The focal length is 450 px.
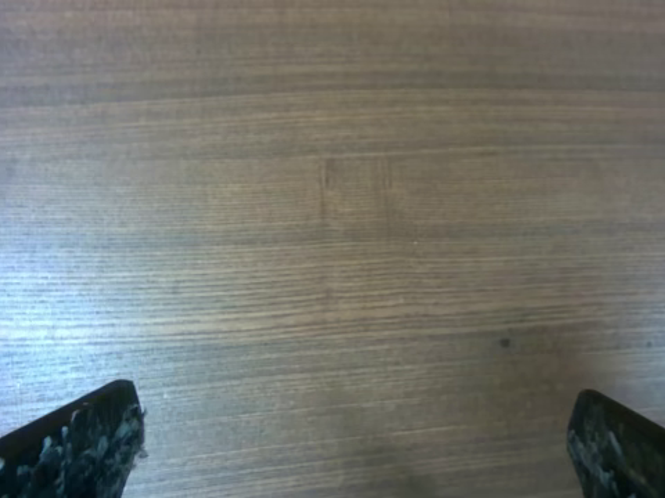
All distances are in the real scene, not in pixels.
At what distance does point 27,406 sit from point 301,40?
24.6 cm

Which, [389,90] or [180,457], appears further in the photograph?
[389,90]

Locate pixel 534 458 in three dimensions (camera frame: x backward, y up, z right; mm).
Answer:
(-211, -102, 98)

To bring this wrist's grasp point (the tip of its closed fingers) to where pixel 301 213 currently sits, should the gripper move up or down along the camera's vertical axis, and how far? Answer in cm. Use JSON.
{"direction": "up", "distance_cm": 5.3}

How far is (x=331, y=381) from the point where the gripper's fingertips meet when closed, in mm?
127

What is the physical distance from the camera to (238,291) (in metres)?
0.231

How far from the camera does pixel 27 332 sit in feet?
0.718

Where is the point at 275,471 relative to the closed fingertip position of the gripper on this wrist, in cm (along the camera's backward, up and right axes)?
(-10.9, -6.7, -3.1)

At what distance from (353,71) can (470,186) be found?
0.103 m

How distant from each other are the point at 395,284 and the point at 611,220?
139mm

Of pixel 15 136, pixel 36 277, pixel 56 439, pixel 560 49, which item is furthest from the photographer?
pixel 560 49

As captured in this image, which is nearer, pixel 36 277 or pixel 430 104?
pixel 36 277

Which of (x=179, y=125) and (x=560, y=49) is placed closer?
(x=179, y=125)

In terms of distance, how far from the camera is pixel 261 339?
0.223m

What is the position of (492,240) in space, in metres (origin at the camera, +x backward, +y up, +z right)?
(-0.248, 0.005, 0.090)

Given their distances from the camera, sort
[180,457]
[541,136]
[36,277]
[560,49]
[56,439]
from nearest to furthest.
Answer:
[56,439], [180,457], [36,277], [541,136], [560,49]

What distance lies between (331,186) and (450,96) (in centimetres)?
10.0

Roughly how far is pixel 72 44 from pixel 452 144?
233 mm

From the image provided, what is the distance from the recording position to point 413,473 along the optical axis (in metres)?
0.207

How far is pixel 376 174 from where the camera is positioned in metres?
0.257

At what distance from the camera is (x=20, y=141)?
0.251 m

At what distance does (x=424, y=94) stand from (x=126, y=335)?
0.709 ft

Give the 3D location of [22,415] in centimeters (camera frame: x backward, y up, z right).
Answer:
(-20.7, -7.4, -13.8)

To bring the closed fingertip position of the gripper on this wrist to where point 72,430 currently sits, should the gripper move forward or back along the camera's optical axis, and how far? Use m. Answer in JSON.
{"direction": "back", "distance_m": 0.019}

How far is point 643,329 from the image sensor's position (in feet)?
0.772

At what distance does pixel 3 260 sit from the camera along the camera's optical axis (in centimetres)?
22.9

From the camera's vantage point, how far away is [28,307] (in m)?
0.222
